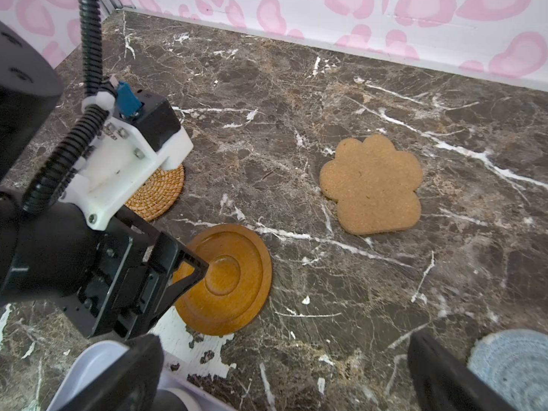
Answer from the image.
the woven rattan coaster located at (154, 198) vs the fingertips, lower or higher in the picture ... higher
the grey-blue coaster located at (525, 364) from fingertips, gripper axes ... right by 0.204 m, down by 0.121 m, forward by 0.068 m
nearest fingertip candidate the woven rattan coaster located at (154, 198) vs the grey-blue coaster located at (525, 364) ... the grey-blue coaster
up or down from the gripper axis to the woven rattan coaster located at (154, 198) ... down
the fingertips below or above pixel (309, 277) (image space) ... below
